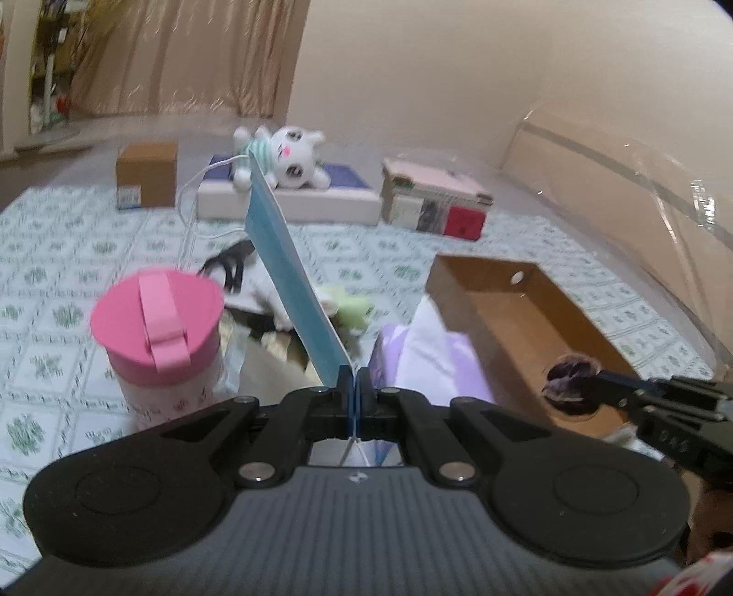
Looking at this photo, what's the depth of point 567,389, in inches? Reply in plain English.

Looking through the camera, point 567,389 is about 8.6 in away.

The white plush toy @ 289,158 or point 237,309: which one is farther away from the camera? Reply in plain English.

Looking at the white plush toy @ 289,158 and point 237,309, the one further back is the white plush toy @ 289,158.

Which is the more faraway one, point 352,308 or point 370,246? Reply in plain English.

Depth comparison of point 352,308 and point 370,246: the farther is point 370,246.

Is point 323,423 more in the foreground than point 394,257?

yep

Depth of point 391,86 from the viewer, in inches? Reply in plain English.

Point 391,86 appears at a camera distance of 52.8 in.

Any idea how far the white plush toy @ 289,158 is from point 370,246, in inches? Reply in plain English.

A straight line from the white plush toy @ 289,158 to point 370,246 would be 8.6 in long.

